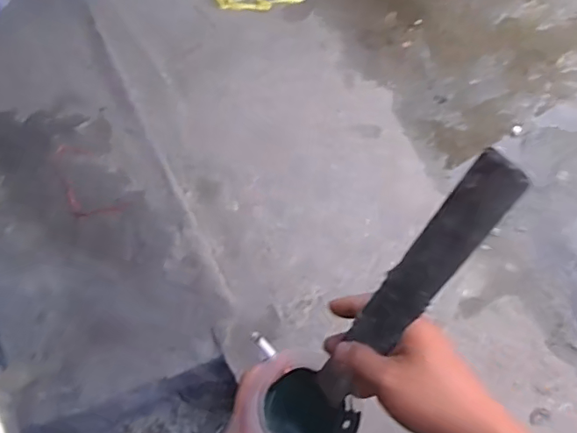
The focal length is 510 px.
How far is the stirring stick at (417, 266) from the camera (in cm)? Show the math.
Edges: (512, 161), (322, 389)
True span: about 20.6 cm
Span in the image = sqrt((512 - 322)^2 + (389 - 161)^2) = 297 px
Depth = focal length * true span / span in the image = 510 * 20.6 / 297 = 35.4 cm
